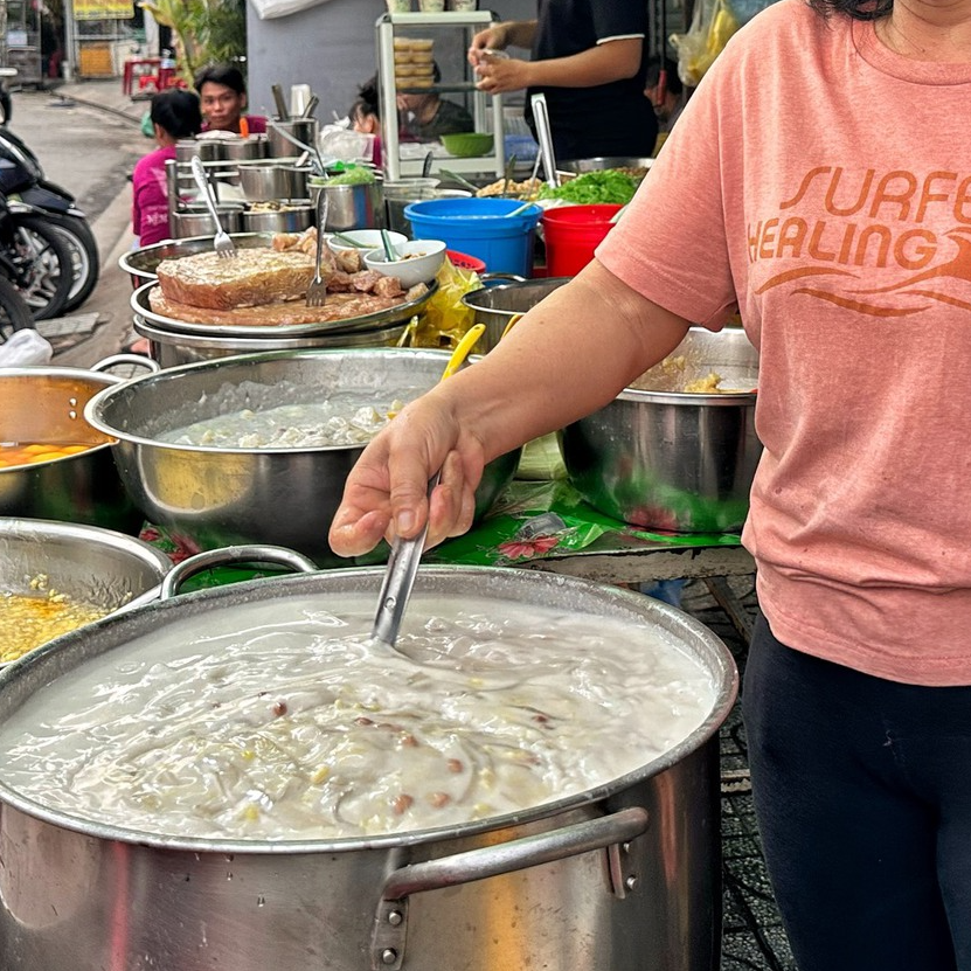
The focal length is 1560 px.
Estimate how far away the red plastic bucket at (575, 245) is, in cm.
349.8
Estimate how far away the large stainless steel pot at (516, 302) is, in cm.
303.5
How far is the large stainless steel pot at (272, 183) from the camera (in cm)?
570.7
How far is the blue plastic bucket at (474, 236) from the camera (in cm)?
351.4
